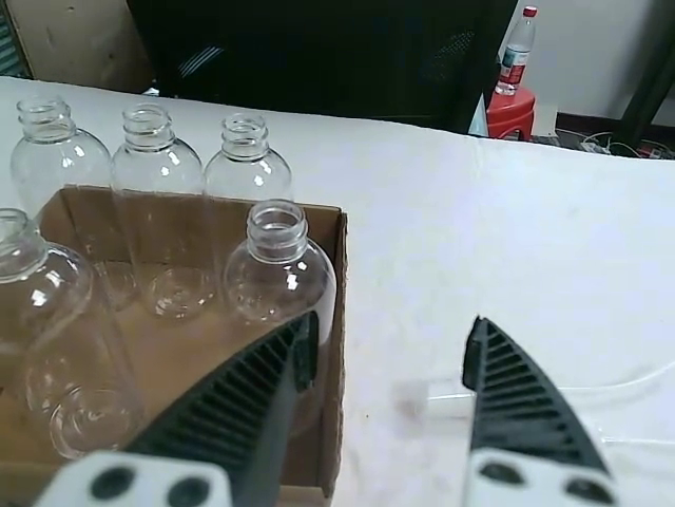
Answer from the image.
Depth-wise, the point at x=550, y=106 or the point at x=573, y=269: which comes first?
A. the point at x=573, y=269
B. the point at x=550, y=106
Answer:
A.
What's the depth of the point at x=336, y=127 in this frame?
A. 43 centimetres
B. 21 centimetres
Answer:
A.
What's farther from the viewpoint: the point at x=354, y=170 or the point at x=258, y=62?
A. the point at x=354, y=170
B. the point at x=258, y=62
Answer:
B.
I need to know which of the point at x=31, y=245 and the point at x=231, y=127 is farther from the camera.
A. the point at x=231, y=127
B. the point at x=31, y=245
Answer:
A.
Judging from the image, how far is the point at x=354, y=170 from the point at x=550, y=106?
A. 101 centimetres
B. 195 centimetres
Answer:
B.
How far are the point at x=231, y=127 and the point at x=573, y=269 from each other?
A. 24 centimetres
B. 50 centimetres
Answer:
A.
